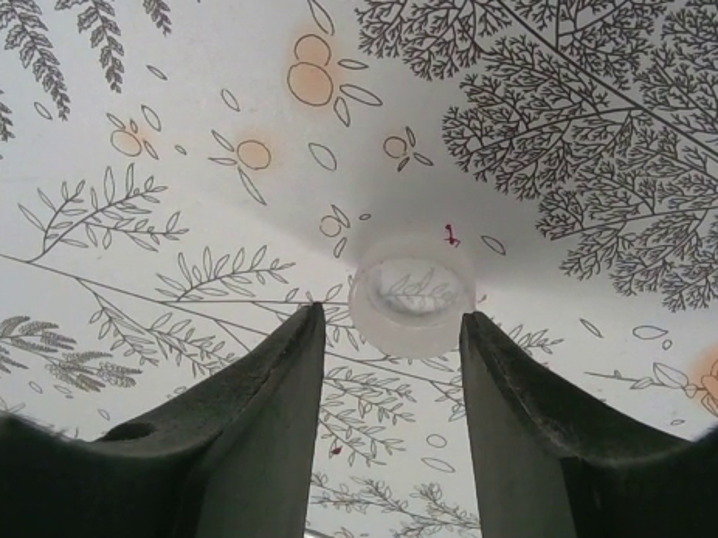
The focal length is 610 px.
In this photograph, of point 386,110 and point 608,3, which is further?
point 386,110

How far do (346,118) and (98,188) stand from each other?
0.073 meters

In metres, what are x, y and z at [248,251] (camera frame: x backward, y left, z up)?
(-0.170, 0.030, 0.005)

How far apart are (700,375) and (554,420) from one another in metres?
0.109

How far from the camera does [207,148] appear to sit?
0.155 meters

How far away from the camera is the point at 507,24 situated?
0.407 ft

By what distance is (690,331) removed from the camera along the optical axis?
0.156 meters

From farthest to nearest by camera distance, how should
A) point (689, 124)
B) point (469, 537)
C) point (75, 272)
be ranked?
point (469, 537), point (75, 272), point (689, 124)

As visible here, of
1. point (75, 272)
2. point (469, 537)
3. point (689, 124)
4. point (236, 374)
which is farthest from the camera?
point (469, 537)

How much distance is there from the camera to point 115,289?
0.187 metres

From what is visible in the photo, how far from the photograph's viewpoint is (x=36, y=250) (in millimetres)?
184

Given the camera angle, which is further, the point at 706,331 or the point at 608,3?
the point at 706,331

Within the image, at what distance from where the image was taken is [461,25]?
4.97 inches

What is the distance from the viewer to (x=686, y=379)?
165mm

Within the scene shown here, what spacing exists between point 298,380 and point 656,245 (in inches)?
3.69

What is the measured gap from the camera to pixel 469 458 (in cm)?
19.8

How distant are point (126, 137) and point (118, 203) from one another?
0.068ft

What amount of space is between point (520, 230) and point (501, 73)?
0.130 ft

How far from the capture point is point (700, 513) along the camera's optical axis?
0.124 ft

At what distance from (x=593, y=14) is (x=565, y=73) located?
13mm

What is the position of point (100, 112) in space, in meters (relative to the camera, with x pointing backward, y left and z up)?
(-0.155, 0.065, 0.039)

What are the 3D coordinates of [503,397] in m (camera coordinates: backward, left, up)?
(-0.090, -0.021, -0.019)

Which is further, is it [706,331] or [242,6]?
[706,331]
